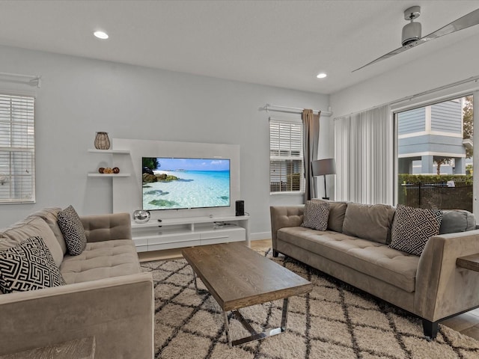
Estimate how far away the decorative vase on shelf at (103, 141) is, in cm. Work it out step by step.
Edges: (102, 131), (102, 149)
Actual size ≈ 23.7 cm
Apparent size = 149 − 131 = 18 px
Focal length ≈ 280 px
Distance = focal length × actual size ÷ apparent size = 280 × 23.7 ÷ 18 = 368.7 cm
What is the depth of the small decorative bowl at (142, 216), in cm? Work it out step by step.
Edges: (132, 216), (150, 216)
Actual size ≈ 23.5 cm
Apparent size = 150 − 132 = 18 px
Distance = focal length × actual size ÷ apparent size = 280 × 23.5 ÷ 18 = 365.6 cm
